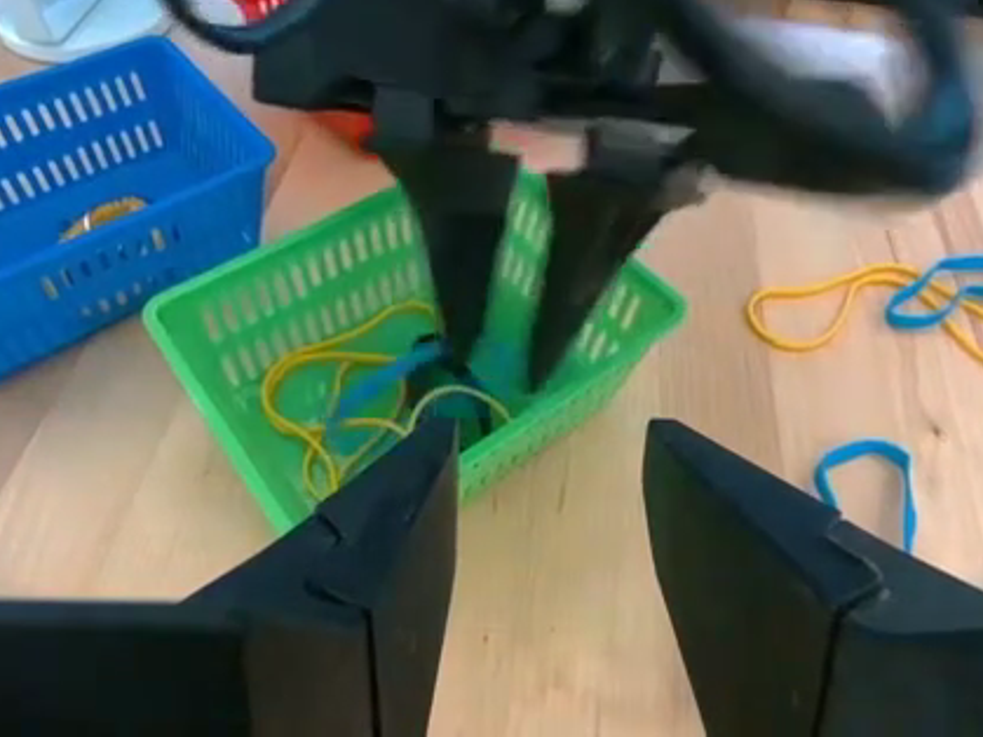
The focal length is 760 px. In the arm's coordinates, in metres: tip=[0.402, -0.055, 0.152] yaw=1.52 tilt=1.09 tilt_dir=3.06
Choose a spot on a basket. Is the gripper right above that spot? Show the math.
Basket: pixel (228, 339)
Spot straight below the gripper: (479, 735)
Gap right in the picture ~ -0.094 m
Gap up in the picture ~ 0.120 m
Picture right, in the arm's axes = (cos(yaw), sin(yaw)) = (cos(1.52), sin(1.52)) = (0.051, 0.999)
Picture up, in the arm's axes = (-sin(yaw), cos(yaw)) = (-0.999, 0.051)
Move = gap right * picture right + gap up * picture up = -0.094 * (0.051, 0.999) + 0.120 * (-0.999, 0.051) = (-0.125, -0.088) m
New position = tip + move = (0.402, -0.055) + (-0.125, -0.088) = (0.277, -0.143) m
Length of the move = sqrt((-0.125)**2 + (-0.088)**2) = 0.153 m
Lined up (within 0.02 m)? 0.153 >= 0.02, so no
